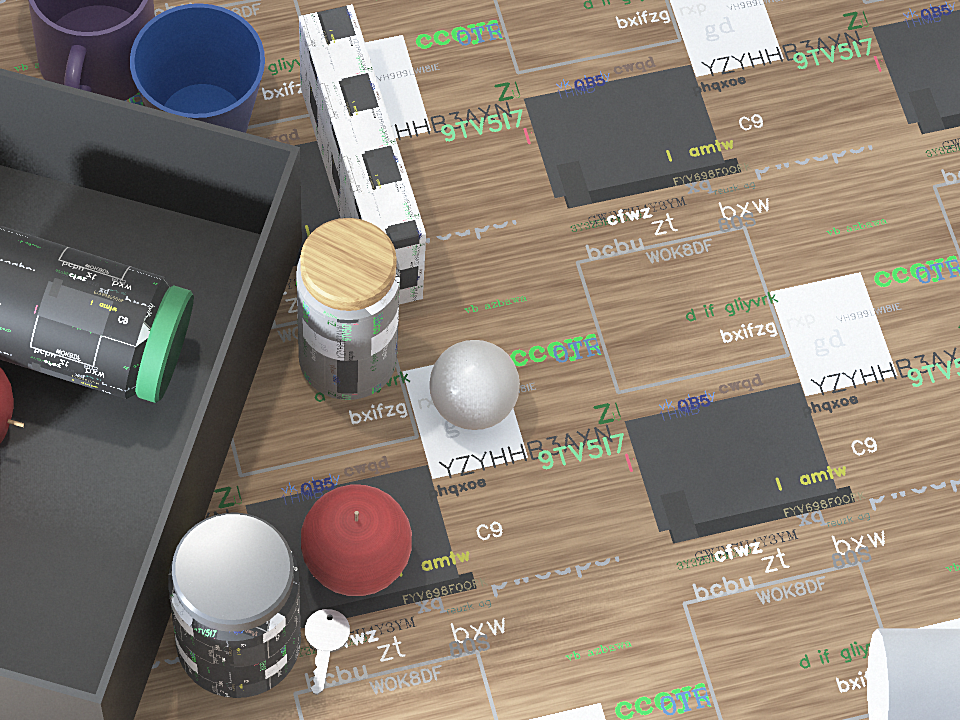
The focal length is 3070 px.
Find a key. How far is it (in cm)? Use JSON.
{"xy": [325, 641], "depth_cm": 187.1}
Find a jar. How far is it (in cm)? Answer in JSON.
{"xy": [348, 308], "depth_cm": 183.7}
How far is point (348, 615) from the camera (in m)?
1.883
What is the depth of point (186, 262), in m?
1.986
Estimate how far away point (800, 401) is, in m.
1.962
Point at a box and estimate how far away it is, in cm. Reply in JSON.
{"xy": [359, 138], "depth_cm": 193.4}
